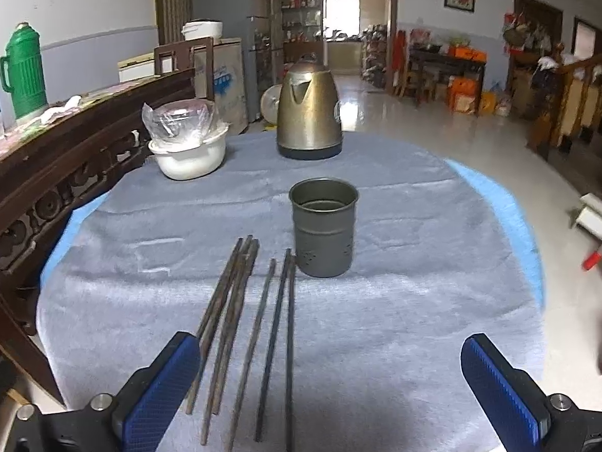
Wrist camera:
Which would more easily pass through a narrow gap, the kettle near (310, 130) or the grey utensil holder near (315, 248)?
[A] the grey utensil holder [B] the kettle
[A] the grey utensil holder
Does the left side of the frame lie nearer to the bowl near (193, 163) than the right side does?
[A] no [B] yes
[B] yes
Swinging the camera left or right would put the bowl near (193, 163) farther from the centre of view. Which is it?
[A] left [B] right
[B] right
